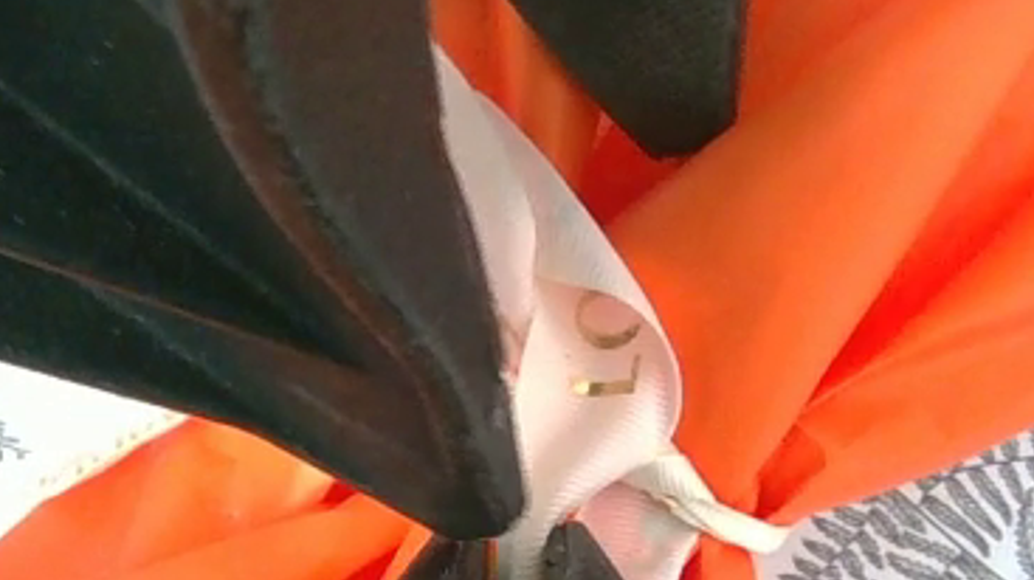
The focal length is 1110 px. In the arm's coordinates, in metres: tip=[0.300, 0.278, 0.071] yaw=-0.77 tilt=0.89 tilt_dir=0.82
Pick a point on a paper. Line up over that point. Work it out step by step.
Paper: at (945, 153)
Where the gripper would land: (513, 543)
Error right in the picture: about 0.053 m
Error up in the picture: about 0.049 m
Picture right, in the arm's axes = (cos(yaw), sin(yaw)) = (cos(-0.77), sin(-0.77)) = (0.718, -0.696)
Picture up, in the arm's axes = (-sin(yaw), cos(yaw)) = (0.696, 0.718)
Move = error right * picture right + error up * picture up = 0.053 * (0.718, -0.696) + 0.049 * (0.696, 0.718) = (0.072, -0.002) m
Target = tip + move = (0.300, 0.278) + (0.072, -0.002) = (0.372, 0.276) m
Distance to move = sqrt(0.072^2 + (-0.002)^2) = 0.072 m
Lined up before the move (within 0.02 m)? 0.072 >= 0.02, so no
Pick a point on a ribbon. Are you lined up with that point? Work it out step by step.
Ribbon: at (593, 364)
Where the gripper would land: (513, 543)
Error right in the picture: about 0.011 m
Error up in the picture: about 0.023 m
Picture right, in the arm's axes = (cos(yaw), sin(yaw)) = (cos(-0.77), sin(-0.77)) = (0.718, -0.696)
Picture up, in the arm's axes = (-sin(yaw), cos(yaw)) = (0.696, 0.718)
Move = error right * picture right + error up * picture up = 0.011 * (0.718, -0.696) + 0.023 * (0.696, 0.718) = (0.024, 0.009) m
Target = tip + move = (0.300, 0.278) + (0.024, 0.009) = (0.324, 0.287) m
Distance to move = sqrt(0.024^2 + 0.009^2) = 0.026 m
Lined up (within 0.02 m)? 0.026 >= 0.02, so no
